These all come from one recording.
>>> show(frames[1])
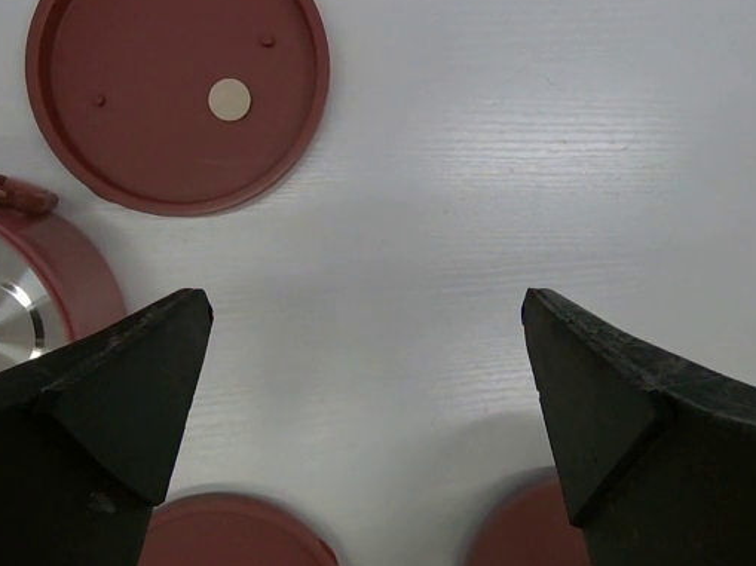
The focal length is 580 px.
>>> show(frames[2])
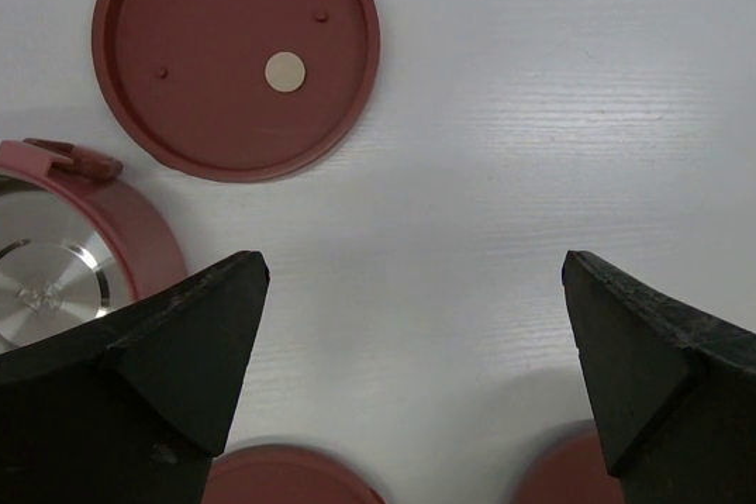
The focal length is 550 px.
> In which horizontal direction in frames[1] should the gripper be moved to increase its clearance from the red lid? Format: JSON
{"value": "right"}
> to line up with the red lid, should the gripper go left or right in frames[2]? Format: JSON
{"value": "left"}
